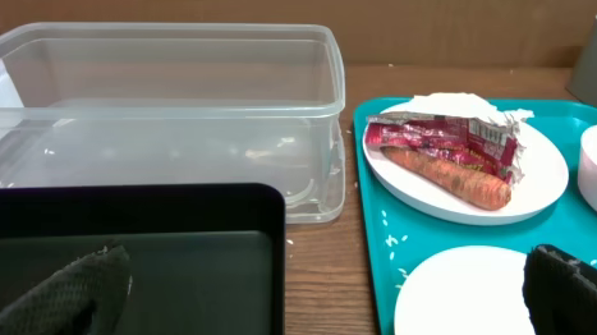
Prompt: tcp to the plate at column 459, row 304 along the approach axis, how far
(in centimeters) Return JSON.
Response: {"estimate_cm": 10.3}

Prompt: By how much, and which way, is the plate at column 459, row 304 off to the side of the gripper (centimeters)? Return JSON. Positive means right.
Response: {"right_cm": 7.9}

